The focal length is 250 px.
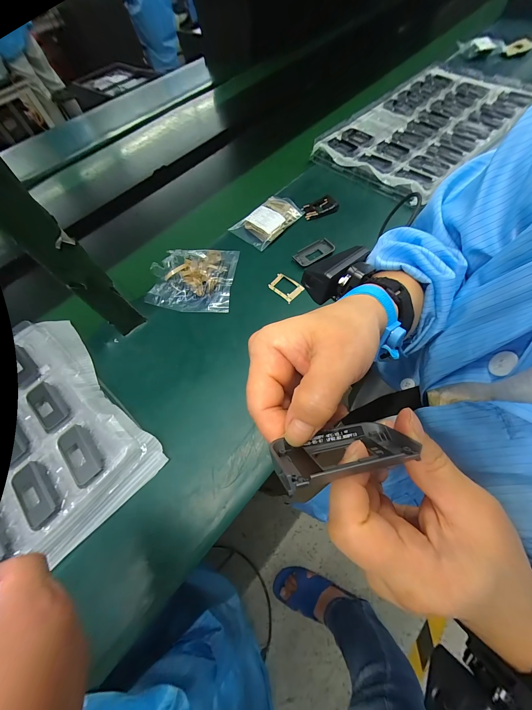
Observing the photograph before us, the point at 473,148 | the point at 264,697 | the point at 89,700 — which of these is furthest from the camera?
the point at 473,148

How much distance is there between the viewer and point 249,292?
437 mm

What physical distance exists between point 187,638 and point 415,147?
3.327ft

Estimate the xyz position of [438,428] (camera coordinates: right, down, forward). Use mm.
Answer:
(146, 62, 213)

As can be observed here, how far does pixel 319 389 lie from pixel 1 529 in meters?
0.40

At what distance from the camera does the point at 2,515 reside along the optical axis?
0.29 meters

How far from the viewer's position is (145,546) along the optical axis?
0.942ft

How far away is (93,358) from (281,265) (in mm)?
349

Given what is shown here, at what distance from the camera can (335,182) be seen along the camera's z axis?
0.54 m

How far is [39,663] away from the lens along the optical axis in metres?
0.13

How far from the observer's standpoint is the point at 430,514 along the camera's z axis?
13.0 cm

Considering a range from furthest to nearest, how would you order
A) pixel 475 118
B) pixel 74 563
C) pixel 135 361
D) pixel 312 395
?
pixel 475 118, pixel 135 361, pixel 74 563, pixel 312 395

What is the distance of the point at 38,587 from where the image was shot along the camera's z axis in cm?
15.8

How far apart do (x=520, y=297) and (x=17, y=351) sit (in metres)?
0.60

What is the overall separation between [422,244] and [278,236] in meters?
0.31

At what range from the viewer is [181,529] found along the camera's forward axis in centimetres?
29.1

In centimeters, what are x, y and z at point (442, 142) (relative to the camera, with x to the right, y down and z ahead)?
(39.2, -47.1, 55.5)

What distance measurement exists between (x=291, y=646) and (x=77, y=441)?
94.4 cm

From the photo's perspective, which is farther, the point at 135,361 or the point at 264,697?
the point at 264,697

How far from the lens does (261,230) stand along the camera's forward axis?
47.9cm

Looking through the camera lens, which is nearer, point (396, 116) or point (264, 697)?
point (264, 697)

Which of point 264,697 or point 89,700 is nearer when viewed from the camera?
point 89,700

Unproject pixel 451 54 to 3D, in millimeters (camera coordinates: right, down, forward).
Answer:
(557, -901, 753)
